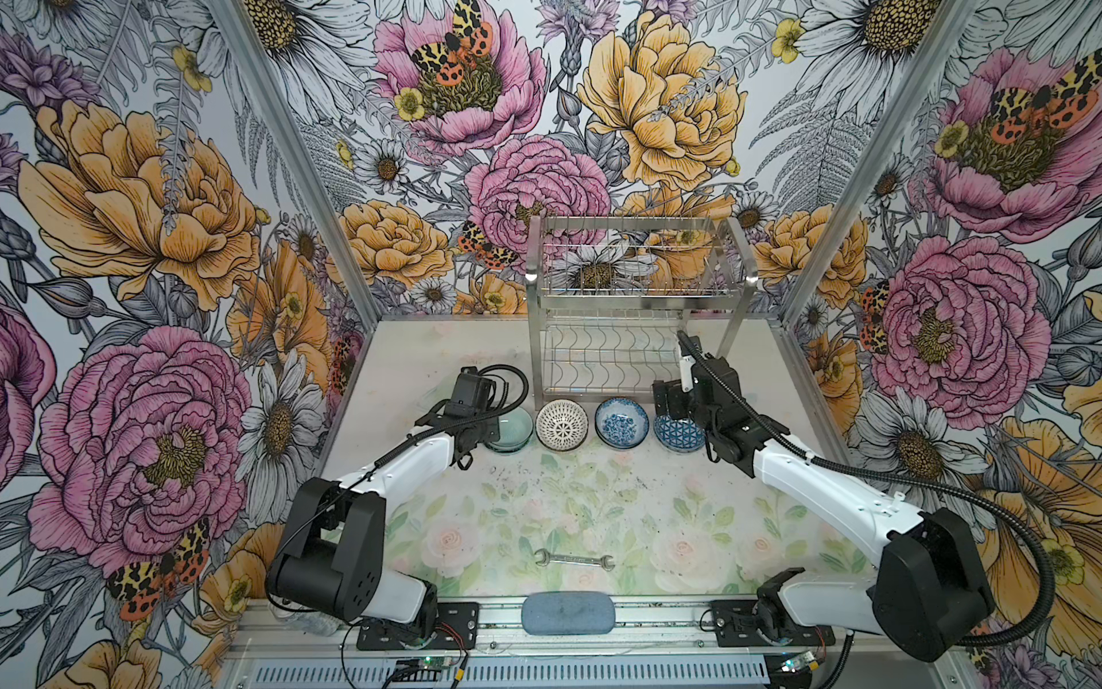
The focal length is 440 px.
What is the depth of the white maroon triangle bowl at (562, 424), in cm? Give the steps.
Edge pixels: (543, 405), (581, 444)
Actual size ≈ 11.8 cm
Size in pixels = √((581 - 543)² + (444 - 405)²) = 54 px
Distance from the camera = focal length · actual size / size in pixels = 440 · 11.8 / 54 = 96.1 cm
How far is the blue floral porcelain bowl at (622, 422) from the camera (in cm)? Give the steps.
Edge pixels: (603, 402), (642, 441)
Actual size ≈ 11.7 cm
Size in pixels = √((642 - 603)² + (441 - 402)²) = 55 px
Distance from the camera = focal length · actual size / size in pixels = 440 · 11.7 / 55 = 93.6 cm
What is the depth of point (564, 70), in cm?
80.7
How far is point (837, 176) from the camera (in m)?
0.968
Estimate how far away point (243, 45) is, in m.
0.734
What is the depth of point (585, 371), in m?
1.075
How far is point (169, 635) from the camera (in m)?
0.620
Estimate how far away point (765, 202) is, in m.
1.016
